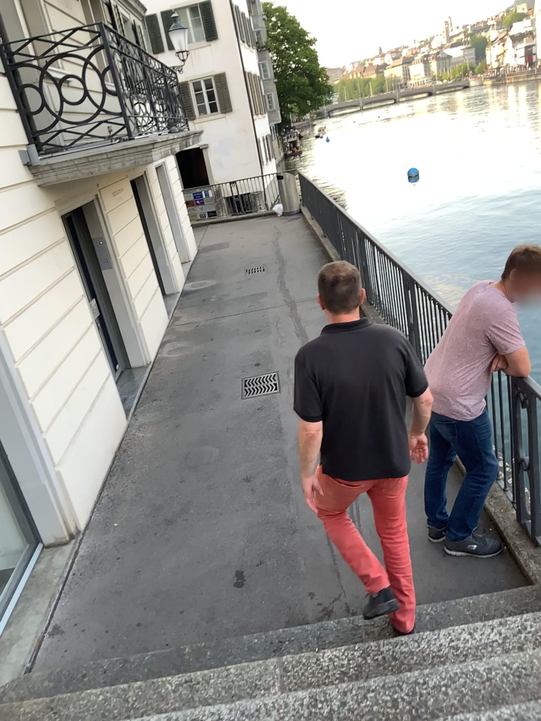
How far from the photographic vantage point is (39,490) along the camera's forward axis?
4250 mm

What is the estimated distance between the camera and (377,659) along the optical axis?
2.57 metres

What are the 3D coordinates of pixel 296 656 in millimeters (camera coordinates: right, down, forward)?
(111, 1365, 2750)

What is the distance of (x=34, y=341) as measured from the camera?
14.3 ft

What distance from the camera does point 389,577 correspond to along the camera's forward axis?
2873 millimetres

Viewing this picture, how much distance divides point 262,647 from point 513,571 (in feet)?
4.80

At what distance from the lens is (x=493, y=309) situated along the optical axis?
296 centimetres

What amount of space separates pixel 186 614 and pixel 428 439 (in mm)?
1741

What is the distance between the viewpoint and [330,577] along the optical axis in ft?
11.8

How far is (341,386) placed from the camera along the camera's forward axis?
7.75ft

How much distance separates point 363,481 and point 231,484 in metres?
2.31

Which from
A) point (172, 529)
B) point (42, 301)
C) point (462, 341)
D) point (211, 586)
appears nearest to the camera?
point (462, 341)

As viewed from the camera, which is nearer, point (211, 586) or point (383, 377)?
point (383, 377)

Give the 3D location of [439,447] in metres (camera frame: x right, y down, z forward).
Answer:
(0.96, 0.51, 3.44)

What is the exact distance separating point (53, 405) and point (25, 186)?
1721 mm

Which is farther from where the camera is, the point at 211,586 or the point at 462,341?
the point at 211,586

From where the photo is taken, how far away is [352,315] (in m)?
2.40

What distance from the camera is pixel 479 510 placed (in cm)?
372

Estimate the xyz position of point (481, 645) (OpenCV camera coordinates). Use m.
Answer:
(0.90, 1.22, 2.56)

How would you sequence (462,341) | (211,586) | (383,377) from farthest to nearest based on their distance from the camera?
(211,586), (462,341), (383,377)

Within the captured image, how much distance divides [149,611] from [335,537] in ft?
4.88

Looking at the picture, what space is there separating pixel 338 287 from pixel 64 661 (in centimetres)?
247
